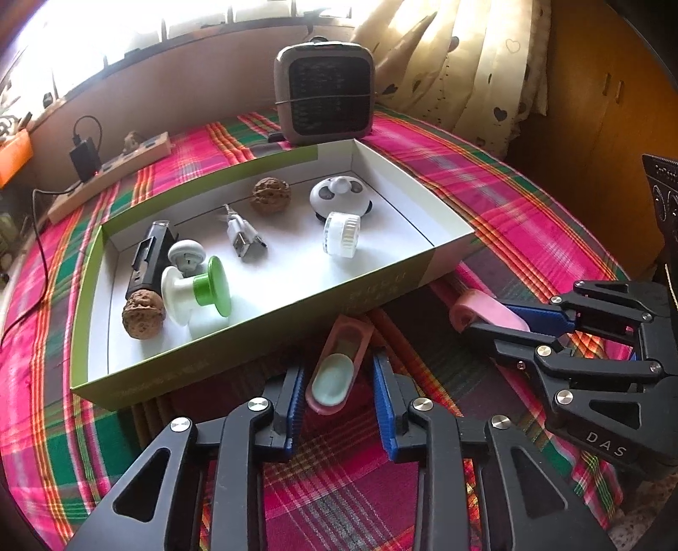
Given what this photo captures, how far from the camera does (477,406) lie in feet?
0.369

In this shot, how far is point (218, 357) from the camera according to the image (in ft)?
0.343

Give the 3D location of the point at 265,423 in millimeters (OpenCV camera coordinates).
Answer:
(-24, 45, 76)

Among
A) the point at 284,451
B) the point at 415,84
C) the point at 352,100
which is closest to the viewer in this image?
the point at 284,451

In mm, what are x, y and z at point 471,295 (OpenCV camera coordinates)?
(73, 4, 131)

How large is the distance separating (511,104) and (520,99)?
4.2 cm

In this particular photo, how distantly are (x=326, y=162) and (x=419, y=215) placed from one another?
0.101 meters

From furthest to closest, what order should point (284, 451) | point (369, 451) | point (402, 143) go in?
point (402, 143)
point (369, 451)
point (284, 451)

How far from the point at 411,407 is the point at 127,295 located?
166 mm

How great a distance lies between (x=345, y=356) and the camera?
0.355ft

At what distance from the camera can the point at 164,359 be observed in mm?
87

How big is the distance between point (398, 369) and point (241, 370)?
8.0 centimetres

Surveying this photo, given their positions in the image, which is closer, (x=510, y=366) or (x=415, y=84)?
(x=510, y=366)

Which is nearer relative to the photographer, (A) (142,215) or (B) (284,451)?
(B) (284,451)

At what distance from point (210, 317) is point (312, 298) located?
7.2 centimetres

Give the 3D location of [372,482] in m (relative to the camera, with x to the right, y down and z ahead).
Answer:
(0.015, 0.086, 0.092)

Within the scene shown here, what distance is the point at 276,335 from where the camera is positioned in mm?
115

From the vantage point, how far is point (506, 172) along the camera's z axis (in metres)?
0.288

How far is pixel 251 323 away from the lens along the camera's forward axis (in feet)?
0.324

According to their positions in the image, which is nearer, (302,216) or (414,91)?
(302,216)

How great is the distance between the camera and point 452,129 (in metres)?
0.593

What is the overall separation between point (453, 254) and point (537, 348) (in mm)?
75

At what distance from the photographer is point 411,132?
1.137 ft
